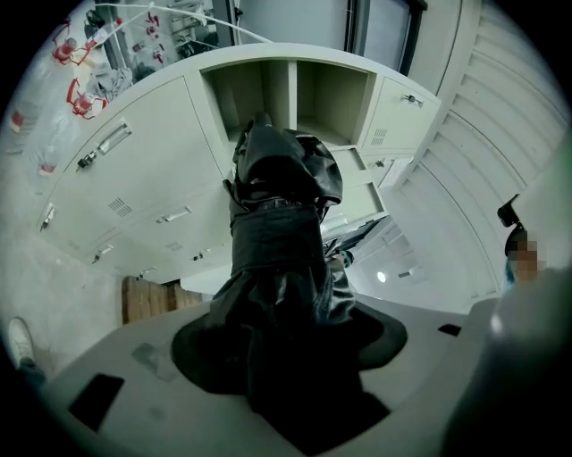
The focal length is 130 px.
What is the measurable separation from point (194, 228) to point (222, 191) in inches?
7.98

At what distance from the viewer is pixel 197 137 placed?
0.746 ft

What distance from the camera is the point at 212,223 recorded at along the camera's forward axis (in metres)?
0.469

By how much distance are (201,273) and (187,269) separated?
13.3 cm

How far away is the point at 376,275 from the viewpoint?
12.809 ft

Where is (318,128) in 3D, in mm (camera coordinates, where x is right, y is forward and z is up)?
(136, 496, 429)

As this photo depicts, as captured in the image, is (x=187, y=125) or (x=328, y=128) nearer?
(x=187, y=125)

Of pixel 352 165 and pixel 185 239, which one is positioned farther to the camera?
pixel 185 239

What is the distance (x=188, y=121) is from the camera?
0.193 meters

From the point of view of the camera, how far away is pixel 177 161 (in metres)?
0.247

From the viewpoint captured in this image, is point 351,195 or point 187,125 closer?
point 187,125

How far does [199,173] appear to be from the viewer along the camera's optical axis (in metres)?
0.300

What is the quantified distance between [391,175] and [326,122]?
45.7cm

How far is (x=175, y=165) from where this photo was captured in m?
0.253

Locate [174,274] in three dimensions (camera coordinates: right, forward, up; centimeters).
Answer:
(-71.3, 68.6, -29.5)

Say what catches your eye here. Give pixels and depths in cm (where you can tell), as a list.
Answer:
- open locker (295,94)
- umbrella (279,224): 10.8 cm

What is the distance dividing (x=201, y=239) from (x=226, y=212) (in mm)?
195

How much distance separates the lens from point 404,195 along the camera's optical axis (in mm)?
1494
